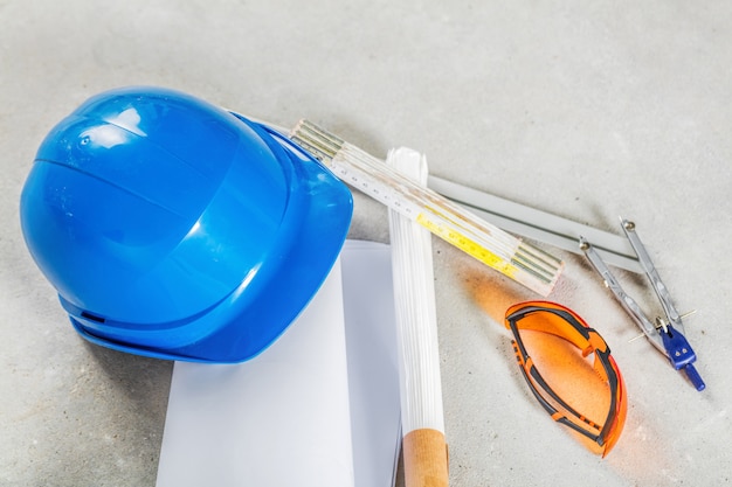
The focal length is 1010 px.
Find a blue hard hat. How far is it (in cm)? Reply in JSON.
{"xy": [179, 225], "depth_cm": 76.4}
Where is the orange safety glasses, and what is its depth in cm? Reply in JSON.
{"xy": [570, 371], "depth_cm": 94.7}
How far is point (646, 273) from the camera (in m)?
0.98
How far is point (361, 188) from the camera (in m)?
0.99
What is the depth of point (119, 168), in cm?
75.8
